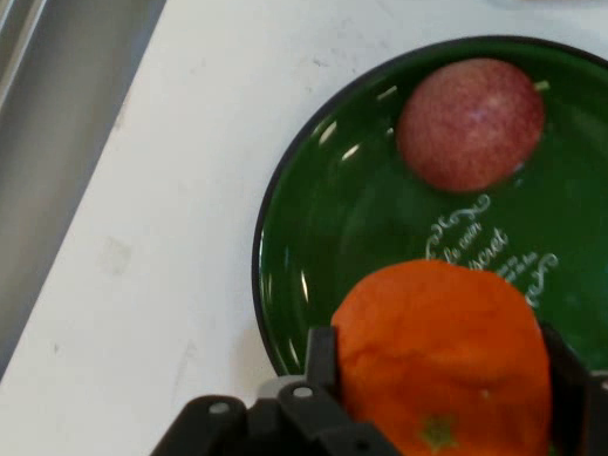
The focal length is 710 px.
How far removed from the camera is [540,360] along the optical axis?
0.151 meters

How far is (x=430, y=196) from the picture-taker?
14.67 inches

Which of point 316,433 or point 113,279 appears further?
point 113,279

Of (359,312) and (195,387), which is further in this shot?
(195,387)

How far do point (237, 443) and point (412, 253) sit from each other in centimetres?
25.5

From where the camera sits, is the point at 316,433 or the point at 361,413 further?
the point at 361,413

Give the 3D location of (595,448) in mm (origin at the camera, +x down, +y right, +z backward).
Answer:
(34, 45, -110)

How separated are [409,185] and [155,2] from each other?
202mm

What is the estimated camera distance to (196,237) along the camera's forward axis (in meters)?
0.414

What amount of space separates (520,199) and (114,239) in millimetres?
236

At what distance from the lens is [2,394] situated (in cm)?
44.8

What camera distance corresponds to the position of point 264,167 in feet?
1.325

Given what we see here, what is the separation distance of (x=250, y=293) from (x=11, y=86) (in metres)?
0.237

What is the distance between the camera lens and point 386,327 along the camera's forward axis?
0.161m

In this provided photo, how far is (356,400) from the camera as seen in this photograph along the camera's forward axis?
155 mm

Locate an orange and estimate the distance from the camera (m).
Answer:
(443, 365), 0.150 m

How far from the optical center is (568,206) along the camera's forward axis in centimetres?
35.4

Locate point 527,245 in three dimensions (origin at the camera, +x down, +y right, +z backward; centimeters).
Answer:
(0.9, 11.3, -35.9)
